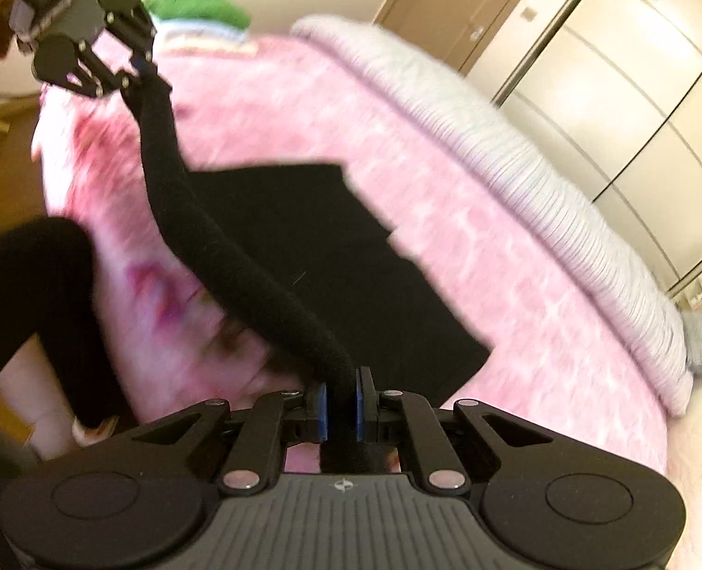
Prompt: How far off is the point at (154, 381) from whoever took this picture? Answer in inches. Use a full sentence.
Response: The estimated depth of the point at (154, 381) from the camera is 10.9 in.

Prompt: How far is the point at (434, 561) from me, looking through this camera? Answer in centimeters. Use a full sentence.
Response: Relative to the camera, the point at (434, 561) sits at a depth of 3.6 cm.

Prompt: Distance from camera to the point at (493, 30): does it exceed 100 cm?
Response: yep

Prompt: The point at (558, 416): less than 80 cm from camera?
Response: yep

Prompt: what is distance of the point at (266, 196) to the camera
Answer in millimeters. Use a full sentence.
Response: The point at (266, 196) lies at roughly 456 mm from the camera.

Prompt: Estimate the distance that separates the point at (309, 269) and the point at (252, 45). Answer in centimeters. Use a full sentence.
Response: From the point at (309, 269) to the point at (252, 45) it is 77.8 cm.

